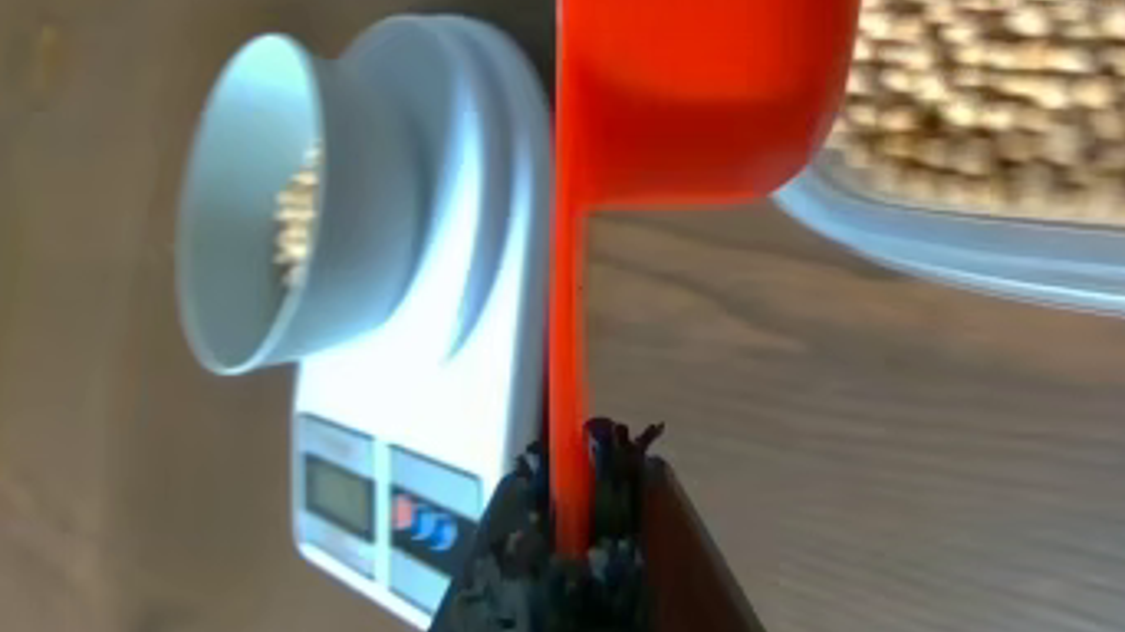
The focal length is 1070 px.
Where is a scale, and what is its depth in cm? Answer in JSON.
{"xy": [412, 314], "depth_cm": 36.9}
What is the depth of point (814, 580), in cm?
27.0
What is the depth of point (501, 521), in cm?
8.7
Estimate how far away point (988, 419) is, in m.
0.241
